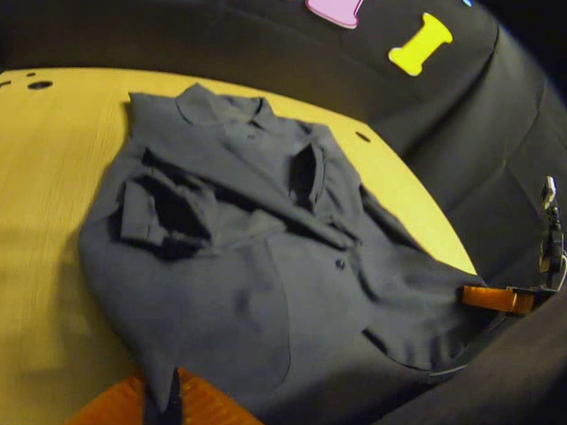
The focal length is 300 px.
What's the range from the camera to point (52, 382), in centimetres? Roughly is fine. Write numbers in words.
twelve centimetres
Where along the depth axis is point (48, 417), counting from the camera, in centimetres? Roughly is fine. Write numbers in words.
ten centimetres
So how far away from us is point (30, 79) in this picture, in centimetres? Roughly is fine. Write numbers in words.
thirty-nine centimetres
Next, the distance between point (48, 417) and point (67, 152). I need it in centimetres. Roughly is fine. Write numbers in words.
thirty-five centimetres
